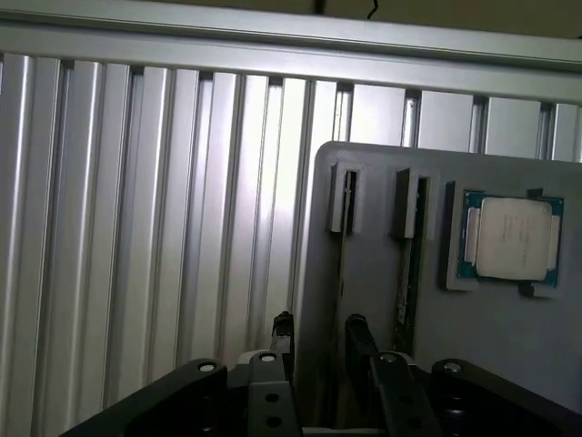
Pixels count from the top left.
Can you tell how far the grey holder tray at pixel <382, 309> is from the camera, in metres? Format: JSON
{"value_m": 0.197}
the depth at the surface at <445, 350>, in metres? Format: JSON
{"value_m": 0.198}
I want to know how far the grey holder tray at pixel <382, 309> is from the processor chip at pixel <514, 238>. (in metres) Format: JSON
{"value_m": 0.078}
If you stretched a string from the ram at pixel <406, 282> straight to the surface at <73, 98>, how long would it be, in metres? Format: JSON
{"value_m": 0.212}
What is the depth value of the processor chip at pixel <514, 238>, in metres? Format: JSON
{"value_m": 0.185}
